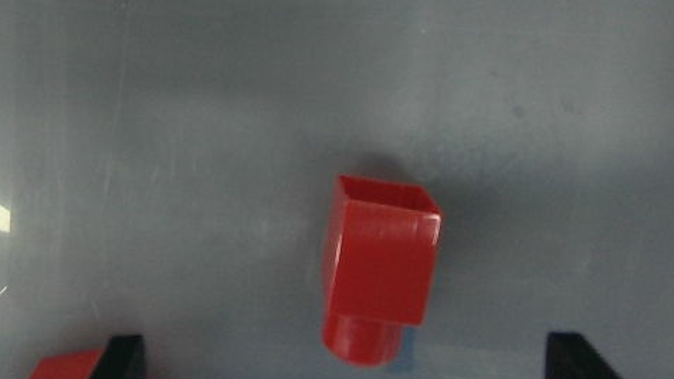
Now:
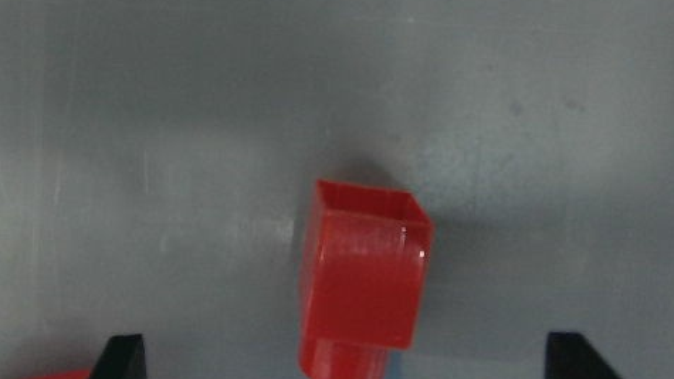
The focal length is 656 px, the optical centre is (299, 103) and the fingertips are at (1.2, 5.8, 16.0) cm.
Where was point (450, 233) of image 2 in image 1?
[457, 226]
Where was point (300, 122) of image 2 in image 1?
[322, 123]
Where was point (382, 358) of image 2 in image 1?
[396, 334]
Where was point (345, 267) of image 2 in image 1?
[364, 250]
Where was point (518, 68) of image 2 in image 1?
[521, 73]
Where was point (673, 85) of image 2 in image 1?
[664, 90]
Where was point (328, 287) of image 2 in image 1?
[349, 268]
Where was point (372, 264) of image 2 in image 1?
[388, 248]
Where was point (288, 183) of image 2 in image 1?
[311, 179]
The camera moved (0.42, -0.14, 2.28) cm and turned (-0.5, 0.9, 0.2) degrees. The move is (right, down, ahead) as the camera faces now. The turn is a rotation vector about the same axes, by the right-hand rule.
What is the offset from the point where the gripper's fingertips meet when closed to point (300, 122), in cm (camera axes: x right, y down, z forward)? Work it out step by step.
Match in image 1: (322, 123)
Lens distortion: small
Corrected for the turn = (322, 123) rotated by (0.5, -0.9, -0.2) degrees = (312, 117)
Parallax in x = 312 - 300 = 12 px
Pixels from centre = 312 - 299 = 13 px
Depth = (focal length * move right - pixels from centre * move ahead) / parallax = (656 * 0.42 - 13 * 2.28) / 12 = (275.52 - 29.64) / 12 = 245.88 / 12 = 20.5 cm
Right of the camera = (x - centre x) * depth / focal length = (300 - 299) * 20.5 / 656 = 0.0 cm
Down from the camera = (y - centre y) * depth / focal length = (122 - 103) * 20.5 / 656 = 0.6 cm
Offset = (right, down, depth) - fingertips = (0.0, 0.6, 20.5) - (1.2, 5.8, 16.0) = (-1.2, -5.2, 4.5) cm
Between the fingers? no
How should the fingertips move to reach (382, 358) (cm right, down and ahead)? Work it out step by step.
Match in image 1: (396, 334)
Lens distortion: small
Corrected for the turn = (396, 334) rotated by (0.5, -0.9, -0.2) degrees = (386, 327)
Parallax in y = 327 - 358 = -31 px
Pixels from centre = 327 - 103 = 224 px
Depth = (focal length * move down - pixels from centre * move ahead) / parallax = (656 * (-0.14) - 224 * 2.28) / (-31) = (-91.84 - 510.72) / (-31) = -602.56 / (-31) = 19.4 cm
Right of the camera = (x - centre x) * depth / focal length = (382 - 299) * 19.4 / 656 = 2.5 cm
Down from the camera = (y - centre y) * depth / focal length = (358 - 103) * 19.4 / 656 = 7.5 cm
Offset = (right, down, depth) - fingertips = (2.5, 7.5, 19.4) - (1.2, 5.8, 16.0) = (1.3, 1.7, 3.4) cm
Between the fingers? no
